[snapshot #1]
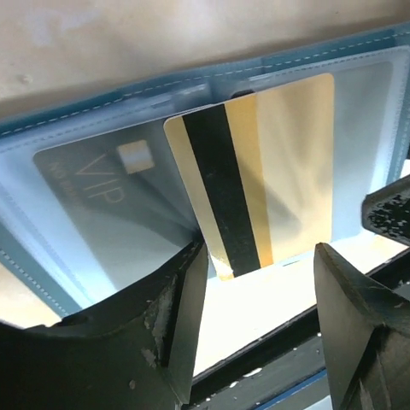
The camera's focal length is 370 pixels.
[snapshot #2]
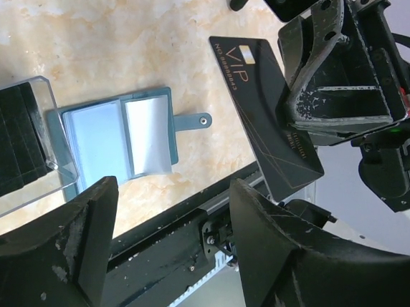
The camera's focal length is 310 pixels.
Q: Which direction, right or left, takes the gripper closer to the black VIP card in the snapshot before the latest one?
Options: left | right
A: left
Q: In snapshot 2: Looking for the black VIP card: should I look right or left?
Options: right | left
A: right
